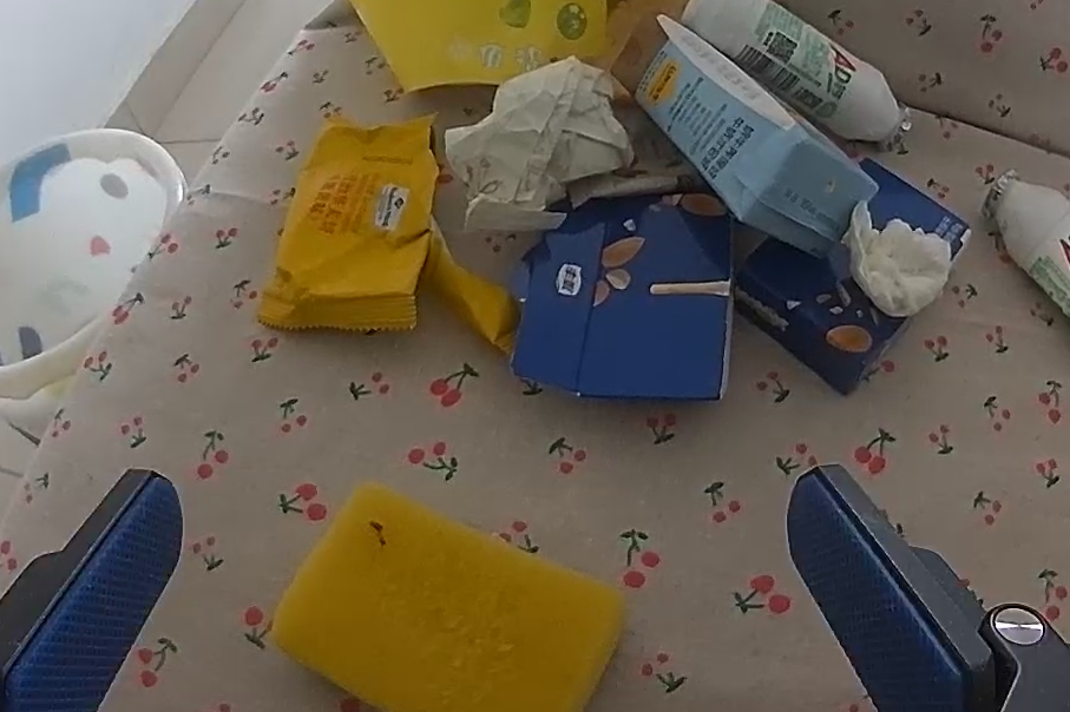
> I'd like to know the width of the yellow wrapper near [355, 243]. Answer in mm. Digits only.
59
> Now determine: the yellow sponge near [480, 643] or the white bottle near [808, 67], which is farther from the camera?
white bottle
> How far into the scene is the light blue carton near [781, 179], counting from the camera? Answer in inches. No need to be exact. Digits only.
8
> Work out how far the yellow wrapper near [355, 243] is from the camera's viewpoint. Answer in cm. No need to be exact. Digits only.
28
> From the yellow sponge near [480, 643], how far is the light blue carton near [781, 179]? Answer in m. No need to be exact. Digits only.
0.16
